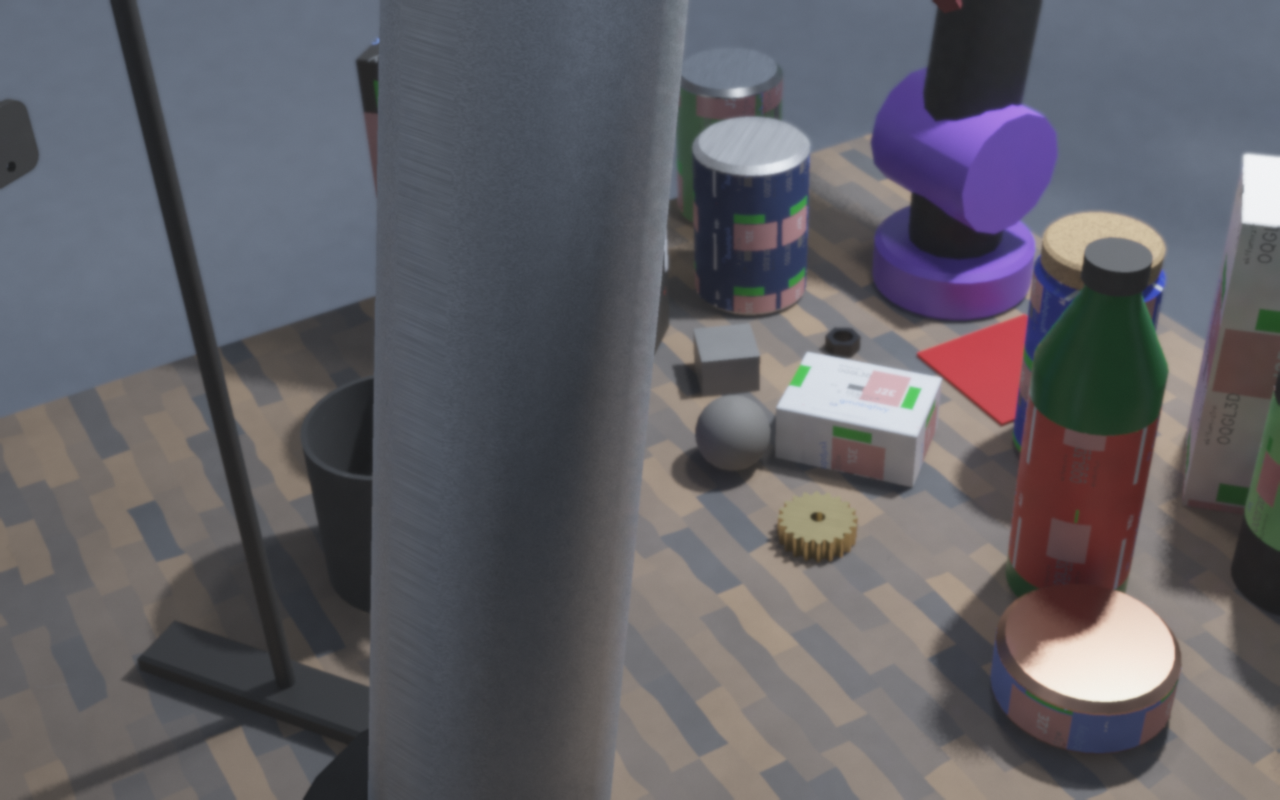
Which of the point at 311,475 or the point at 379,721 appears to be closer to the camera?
the point at 379,721

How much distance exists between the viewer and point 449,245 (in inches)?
15.55

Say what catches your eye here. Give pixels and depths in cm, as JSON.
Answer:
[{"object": "box", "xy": [858, 418], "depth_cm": 89.5}, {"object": "ball", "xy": [732, 432], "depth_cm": 89.3}]

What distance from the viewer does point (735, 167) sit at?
985 mm

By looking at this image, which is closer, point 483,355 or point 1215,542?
point 483,355

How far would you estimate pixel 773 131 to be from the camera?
3.343 feet

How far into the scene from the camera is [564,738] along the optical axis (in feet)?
1.527

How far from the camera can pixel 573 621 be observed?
0.448 m

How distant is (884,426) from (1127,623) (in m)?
0.183

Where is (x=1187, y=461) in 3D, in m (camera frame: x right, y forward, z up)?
(0.303, 0.892, -0.034)

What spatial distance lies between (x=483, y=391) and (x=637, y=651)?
1.379 feet

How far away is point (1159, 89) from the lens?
10.917 ft

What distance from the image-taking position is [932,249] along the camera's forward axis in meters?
1.032

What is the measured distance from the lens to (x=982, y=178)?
0.973 meters

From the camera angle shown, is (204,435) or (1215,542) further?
(204,435)

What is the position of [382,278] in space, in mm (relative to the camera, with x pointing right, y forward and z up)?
(-67, 421, 32)

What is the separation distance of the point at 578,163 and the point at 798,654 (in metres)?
0.465

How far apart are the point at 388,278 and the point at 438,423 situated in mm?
40
